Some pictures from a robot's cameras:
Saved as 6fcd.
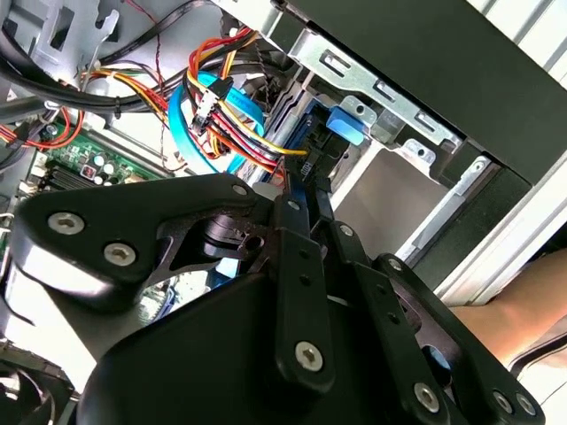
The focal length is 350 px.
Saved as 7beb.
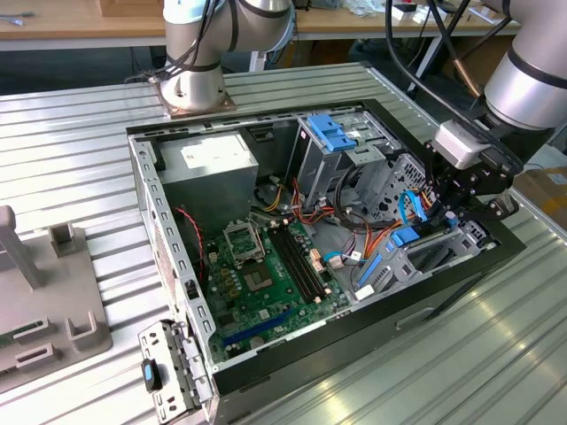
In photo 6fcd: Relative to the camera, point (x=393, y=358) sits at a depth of 3 in.
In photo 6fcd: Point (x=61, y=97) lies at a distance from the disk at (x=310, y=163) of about 6 in.
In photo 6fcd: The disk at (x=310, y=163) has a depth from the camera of 7 in.
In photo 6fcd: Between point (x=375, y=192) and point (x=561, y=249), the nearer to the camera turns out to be point (x=375, y=192).
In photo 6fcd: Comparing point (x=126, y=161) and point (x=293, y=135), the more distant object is point (x=126, y=161).
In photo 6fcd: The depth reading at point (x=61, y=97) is 8 in.
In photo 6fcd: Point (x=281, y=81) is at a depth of 10 in.
